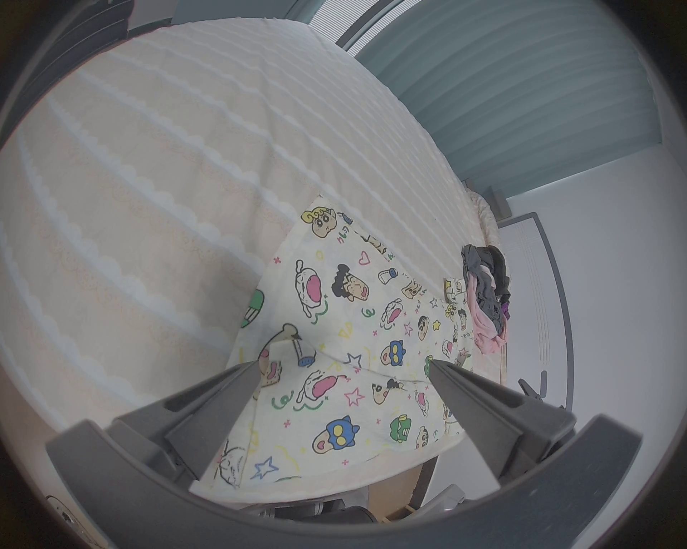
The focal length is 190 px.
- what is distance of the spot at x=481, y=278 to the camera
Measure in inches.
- 21.7 inches.
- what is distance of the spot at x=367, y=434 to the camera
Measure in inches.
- 7.1 inches.
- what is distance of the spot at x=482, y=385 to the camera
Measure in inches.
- 2.1 inches.
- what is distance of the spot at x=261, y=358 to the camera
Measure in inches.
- 5.8 inches.
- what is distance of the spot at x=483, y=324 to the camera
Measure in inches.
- 20.8 inches.
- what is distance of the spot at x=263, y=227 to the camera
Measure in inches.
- 7.2 inches.
